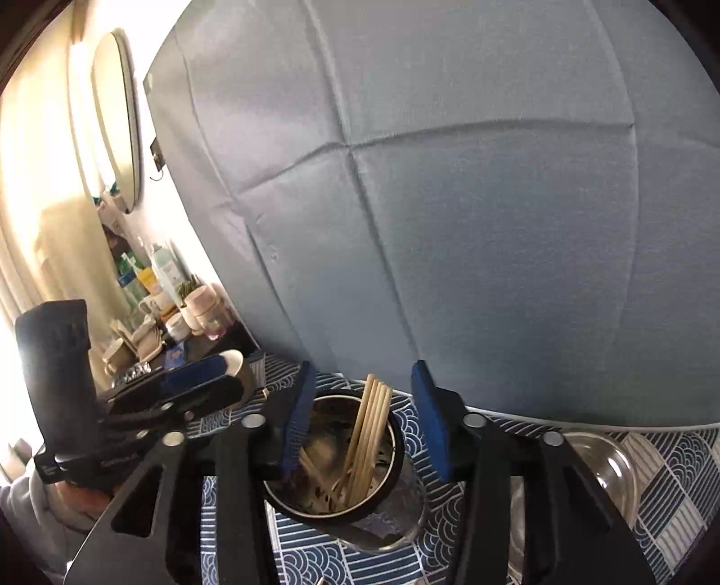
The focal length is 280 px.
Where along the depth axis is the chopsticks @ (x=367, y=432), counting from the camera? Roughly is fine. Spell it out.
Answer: one hundred seventy-nine millimetres
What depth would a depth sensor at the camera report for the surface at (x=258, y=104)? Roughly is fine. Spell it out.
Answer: two hundred two millimetres
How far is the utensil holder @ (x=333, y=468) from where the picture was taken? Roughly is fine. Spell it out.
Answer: two hundred millimetres
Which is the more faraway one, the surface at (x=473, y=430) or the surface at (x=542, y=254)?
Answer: the surface at (x=542, y=254)
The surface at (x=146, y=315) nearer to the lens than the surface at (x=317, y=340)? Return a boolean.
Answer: false
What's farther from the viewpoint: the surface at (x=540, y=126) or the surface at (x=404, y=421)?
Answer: the surface at (x=404, y=421)
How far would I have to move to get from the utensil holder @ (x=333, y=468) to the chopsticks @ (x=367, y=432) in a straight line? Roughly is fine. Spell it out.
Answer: fifty-eight millimetres
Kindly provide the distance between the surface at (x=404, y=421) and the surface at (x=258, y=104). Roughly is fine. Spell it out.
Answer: four hundred two millimetres
